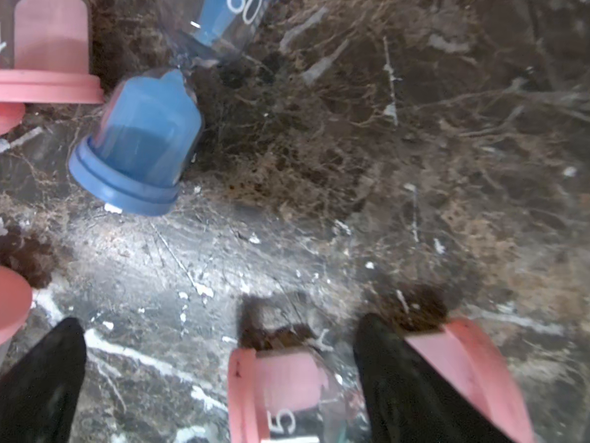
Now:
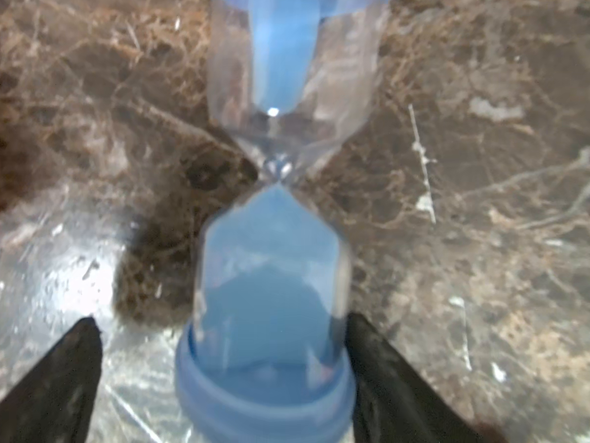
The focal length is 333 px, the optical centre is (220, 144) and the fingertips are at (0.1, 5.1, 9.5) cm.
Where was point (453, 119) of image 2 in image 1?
[415, 49]
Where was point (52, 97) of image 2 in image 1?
[135, 14]
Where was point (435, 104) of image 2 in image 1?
[403, 36]
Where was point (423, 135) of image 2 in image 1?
[392, 59]
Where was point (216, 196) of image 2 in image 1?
[239, 92]
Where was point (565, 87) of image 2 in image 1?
[503, 31]
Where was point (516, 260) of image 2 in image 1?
[458, 160]
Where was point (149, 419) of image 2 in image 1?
[178, 251]
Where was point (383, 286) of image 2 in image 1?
[355, 170]
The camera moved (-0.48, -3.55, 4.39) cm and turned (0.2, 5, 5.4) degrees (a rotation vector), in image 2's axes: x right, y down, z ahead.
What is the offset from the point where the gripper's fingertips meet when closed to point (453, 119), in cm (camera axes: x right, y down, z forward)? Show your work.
In image 1: (415, 49)
Lens distortion: small
With the camera's turn undone = (415, 49) rotated by (-0.2, -5, -5.4) degrees = (369, 39)
Shift in x = 369 - 453 = -84 px
Pixels from centre = 369 - 220 = 149 px
Depth = (focal length · move right - pixels from centre · move ahead) / shift = (333 · (-0.48) - 149 · 4.39) / (-84) = (-159.84 - 654.11) / (-84) = -813.95 / (-84) = 9.7 cm
Right of the camera = (x - centre x) · depth / focal length = (453 - 220) · 9.7 / 333 = 6.8 cm
Down from the camera = (y - centre y) · depth / focal length = (119 - 144) · 9.7 / 333 = -0.7 cm
From the fingertips = (right, down, depth) - fingertips = (6.8, -0.7, 9.7) - (0.1, 5.1, 9.5) = (6.7, -5.8, 0.2) cm
Between the fingers? no
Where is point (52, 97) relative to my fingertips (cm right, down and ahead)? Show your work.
In image 1: (135, 14)
Lens distortion: small, but non-square pixels can throw off triangulation
Depth ≈ 10.0 cm
Right of the camera = (x - centre x) · depth / focal length = (52 - 220) · 10.0 / 333 = -5.0 cm
Down from the camera = (y - centre y) · depth / focal length = (97 - 144) · 10.0 / 333 = -1.4 cm
From the fingertips = (right, down, depth) - fingertips = (-5.0, -1.4, 10.0) - (0.1, 5.1, 9.5) = (-5.1, -6.5, 0.5) cm
Between the fingers? no
